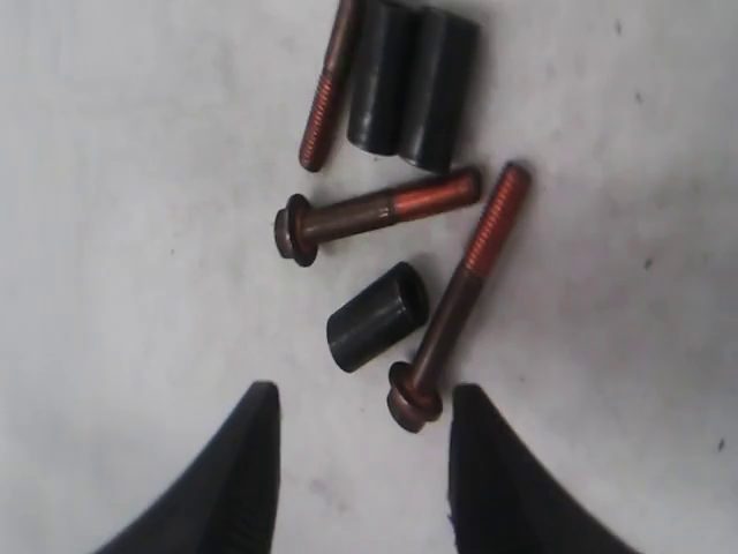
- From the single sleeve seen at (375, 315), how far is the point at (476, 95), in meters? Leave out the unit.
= 0.064
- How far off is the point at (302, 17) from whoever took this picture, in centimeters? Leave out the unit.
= 15.9
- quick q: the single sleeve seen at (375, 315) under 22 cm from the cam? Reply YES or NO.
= YES.
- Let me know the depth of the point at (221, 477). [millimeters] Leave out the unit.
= 89
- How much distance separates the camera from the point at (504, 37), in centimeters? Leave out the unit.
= 13.7
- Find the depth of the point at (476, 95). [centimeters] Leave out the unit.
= 14.3
